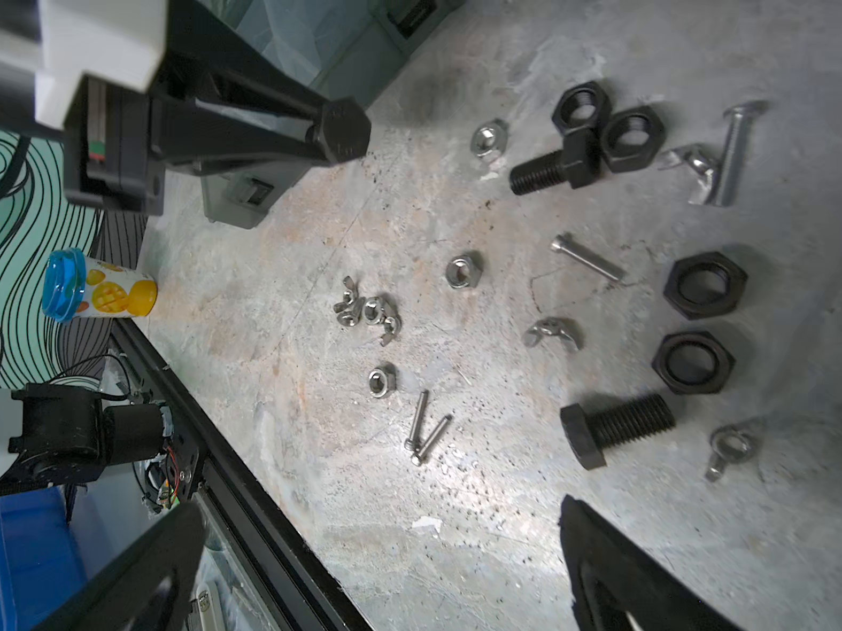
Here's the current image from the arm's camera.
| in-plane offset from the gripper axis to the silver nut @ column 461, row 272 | 5.5 centimetres to the right and 1.1 centimetres up |
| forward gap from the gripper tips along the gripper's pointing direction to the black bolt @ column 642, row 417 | 5.7 centimetres |
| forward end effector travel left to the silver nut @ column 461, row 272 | 15.1 centimetres |
